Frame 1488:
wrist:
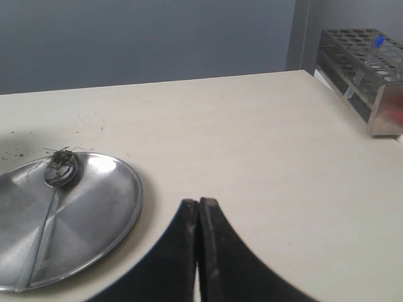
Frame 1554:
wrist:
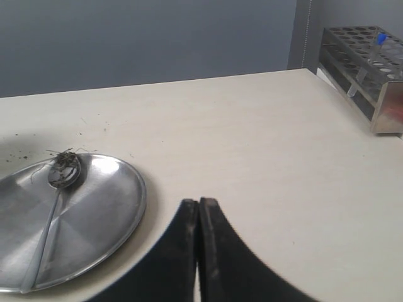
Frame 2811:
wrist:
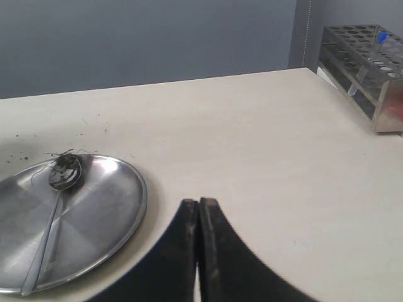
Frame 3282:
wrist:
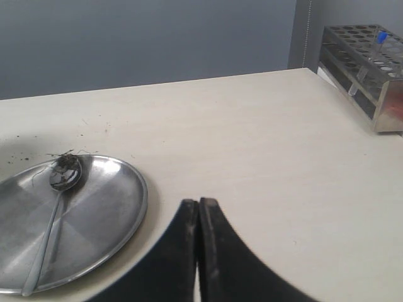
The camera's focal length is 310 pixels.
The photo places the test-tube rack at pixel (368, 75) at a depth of 51.0 cm.
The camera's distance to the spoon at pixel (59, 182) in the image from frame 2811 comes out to 39.6 cm.
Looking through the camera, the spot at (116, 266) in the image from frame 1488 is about 30.9 cm away.
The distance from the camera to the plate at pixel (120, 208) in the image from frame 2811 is 36.8 cm.
